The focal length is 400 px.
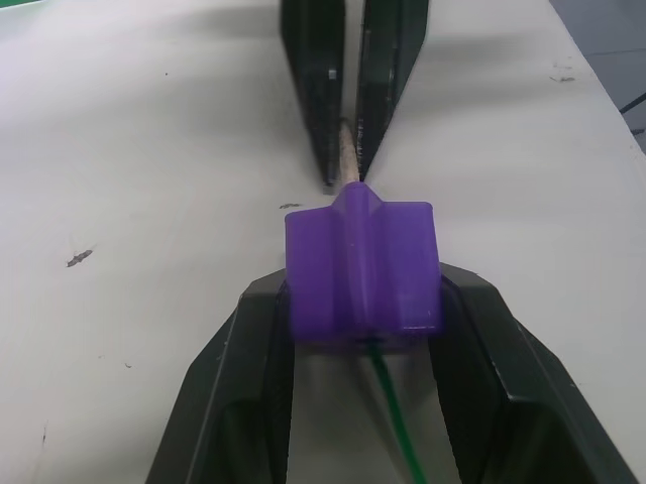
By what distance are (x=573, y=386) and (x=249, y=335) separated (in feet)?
0.168

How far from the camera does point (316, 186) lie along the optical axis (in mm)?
114

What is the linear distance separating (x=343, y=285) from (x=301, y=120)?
0.068 m

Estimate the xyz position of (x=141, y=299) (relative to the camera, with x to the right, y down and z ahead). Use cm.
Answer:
(-4.7, 1.5, 10.3)

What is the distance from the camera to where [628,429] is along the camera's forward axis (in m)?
0.082

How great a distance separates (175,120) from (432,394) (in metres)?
0.111

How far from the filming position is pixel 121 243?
111 mm

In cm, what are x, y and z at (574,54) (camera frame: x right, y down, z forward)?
(8.3, -6.1, 13.0)

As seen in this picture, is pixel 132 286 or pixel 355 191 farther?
pixel 132 286

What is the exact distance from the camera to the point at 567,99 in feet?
0.400

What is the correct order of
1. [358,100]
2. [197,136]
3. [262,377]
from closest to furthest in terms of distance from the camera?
[262,377] < [358,100] < [197,136]

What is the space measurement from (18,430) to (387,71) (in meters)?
0.122

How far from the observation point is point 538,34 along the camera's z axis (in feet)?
0.442

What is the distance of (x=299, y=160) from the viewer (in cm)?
11.8

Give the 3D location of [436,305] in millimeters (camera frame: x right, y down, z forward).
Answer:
(22, 12, 76)

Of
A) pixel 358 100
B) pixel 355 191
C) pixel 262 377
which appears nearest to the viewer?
pixel 262 377

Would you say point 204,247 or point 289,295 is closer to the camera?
point 289,295

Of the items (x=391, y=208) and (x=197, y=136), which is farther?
(x=197, y=136)

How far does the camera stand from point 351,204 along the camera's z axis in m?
0.079

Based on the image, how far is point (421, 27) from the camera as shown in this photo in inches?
3.82

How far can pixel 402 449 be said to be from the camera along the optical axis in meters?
0.082

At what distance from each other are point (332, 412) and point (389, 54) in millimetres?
84
